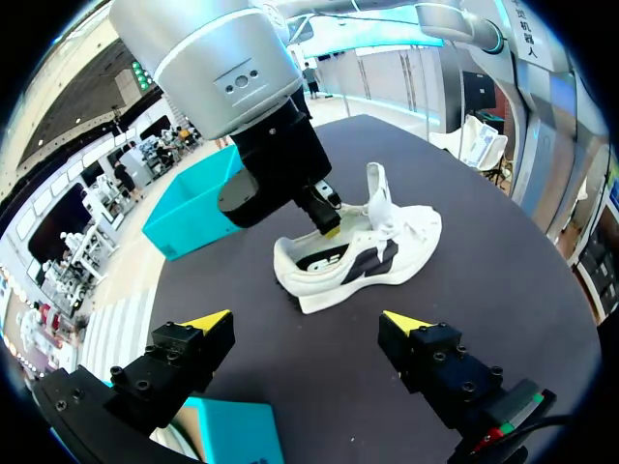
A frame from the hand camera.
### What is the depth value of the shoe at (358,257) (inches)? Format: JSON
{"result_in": 10.1}

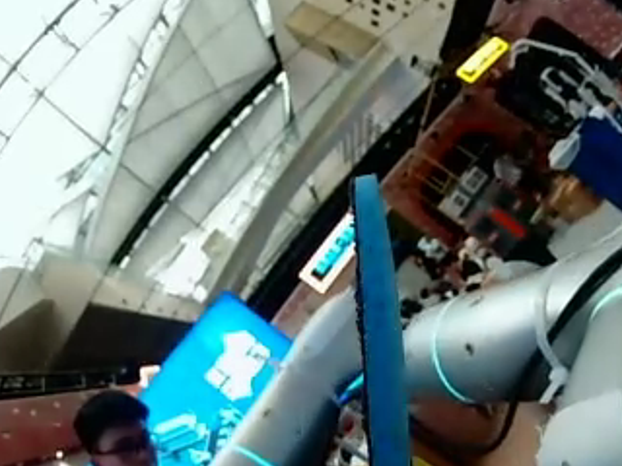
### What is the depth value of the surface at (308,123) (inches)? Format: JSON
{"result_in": 265.1}

